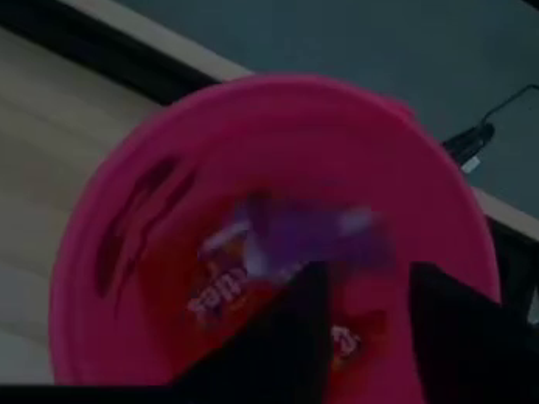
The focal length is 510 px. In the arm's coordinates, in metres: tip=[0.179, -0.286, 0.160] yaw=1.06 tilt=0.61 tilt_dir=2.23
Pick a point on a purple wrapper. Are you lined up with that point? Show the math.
Purple wrapper: pixel (309, 238)
Going straight down, the gripper lands at: (261, 289)
Error right in the picture ≈ 0.015 m
Error up in the picture ≈ 0.024 m
Picture right, in the arm's axes = (cos(yaw), sin(yaw)) = (cos(1.06), sin(1.06)) = (0.489, 0.872)
Picture up, in the arm's axes = (-sin(yaw), cos(yaw)) = (-0.872, 0.489)
Move = error right * picture right + error up * picture up = 0.015 * (0.489, 0.872) + 0.024 * (-0.872, 0.489) = (-0.014, 0.025) m
Goal = tip + move = (0.179, -0.286) + (-0.014, 0.025) = (0.165, -0.261) m
Length of the move = sqrt((-0.014)^2 + 0.025^2) = 0.029 m
Lined up (within 0.02 m)? 0.029 >= 0.02, so no
